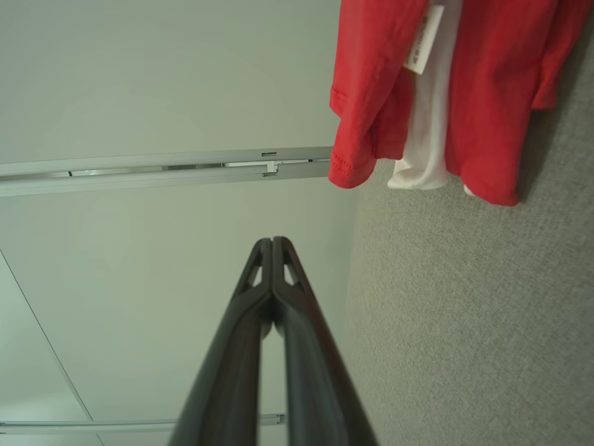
camera range to the garment seen at column 479, row 93: 15cm.
camera range to the surface at column 181, row 121: 55cm.
camera range to the surface at column 318, row 152: 62cm.
camera range to the surface at column 433, row 376: 21cm.
camera range to the surface at column 514, row 381: 15cm.
